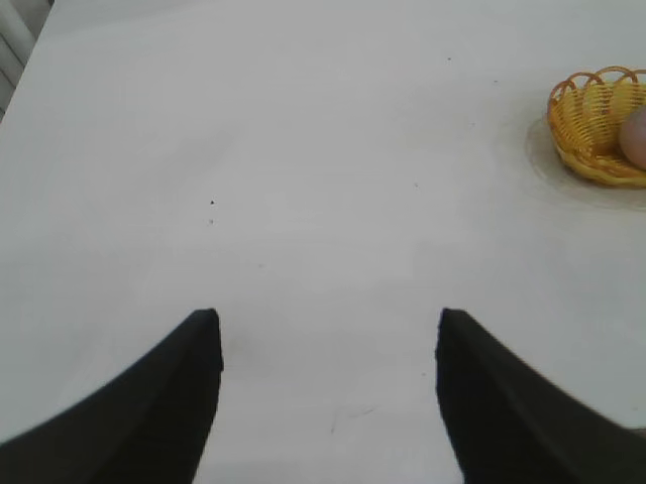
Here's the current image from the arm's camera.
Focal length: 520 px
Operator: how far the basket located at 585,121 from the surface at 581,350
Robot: About 20.3 cm.
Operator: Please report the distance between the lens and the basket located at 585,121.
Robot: The basket located at 585,121 sits about 44.6 cm away.
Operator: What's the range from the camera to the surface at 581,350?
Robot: The surface at 581,350 sits about 35.1 cm away.
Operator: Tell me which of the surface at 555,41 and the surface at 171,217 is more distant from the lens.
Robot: The surface at 555,41.
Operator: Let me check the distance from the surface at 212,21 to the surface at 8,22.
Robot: It's about 22.4 cm.
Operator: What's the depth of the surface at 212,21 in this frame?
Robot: That's 57.9 cm.
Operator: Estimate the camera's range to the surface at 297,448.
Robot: Close to 31.9 cm.
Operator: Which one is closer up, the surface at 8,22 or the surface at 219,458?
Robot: The surface at 219,458 is nearer.
